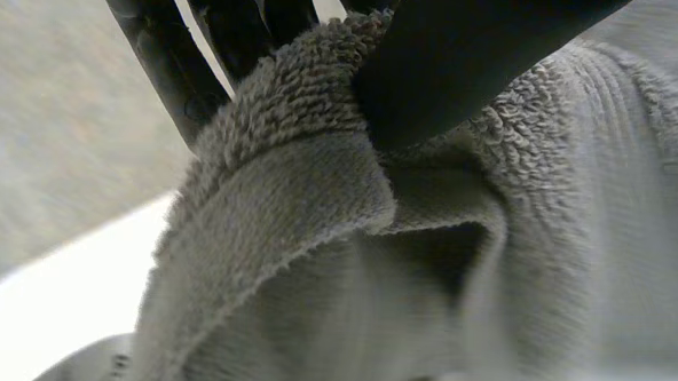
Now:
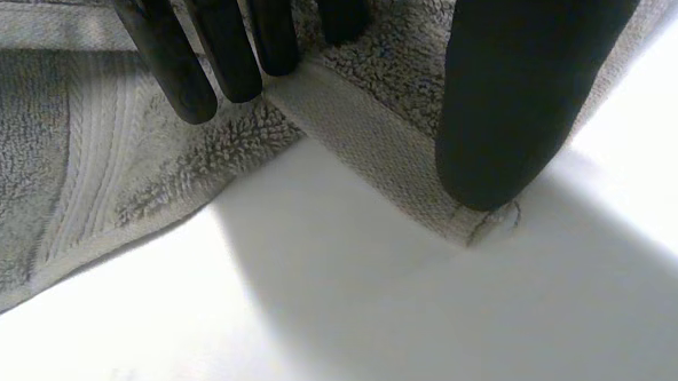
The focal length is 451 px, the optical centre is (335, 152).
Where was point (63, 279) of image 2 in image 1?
out of view
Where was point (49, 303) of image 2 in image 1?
out of view
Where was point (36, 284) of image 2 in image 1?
out of view
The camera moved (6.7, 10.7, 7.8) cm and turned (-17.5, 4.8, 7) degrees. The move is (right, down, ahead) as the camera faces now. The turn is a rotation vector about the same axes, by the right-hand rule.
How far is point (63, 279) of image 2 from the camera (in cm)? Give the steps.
Match in image 1: out of view, so can't triangulate
Estimated depth ~ 15.2 cm
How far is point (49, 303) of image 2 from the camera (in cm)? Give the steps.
Match in image 1: out of view, so can't triangulate
Estimated depth ~ 14.8 cm
